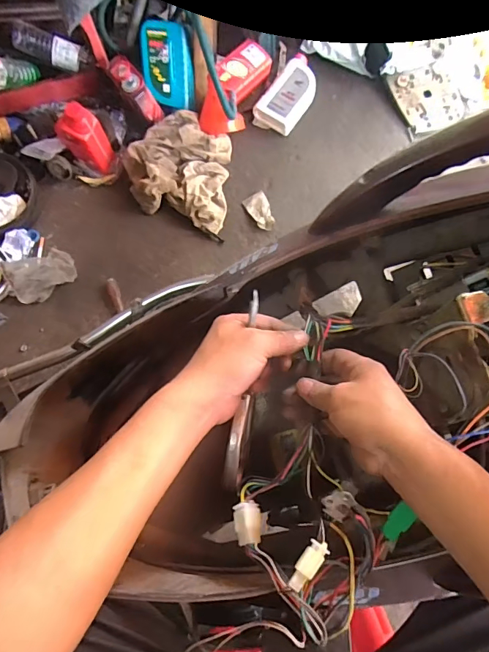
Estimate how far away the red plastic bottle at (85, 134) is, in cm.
109.0
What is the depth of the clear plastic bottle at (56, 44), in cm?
109.2
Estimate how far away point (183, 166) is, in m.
1.102
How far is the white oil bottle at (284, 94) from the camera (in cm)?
123.5
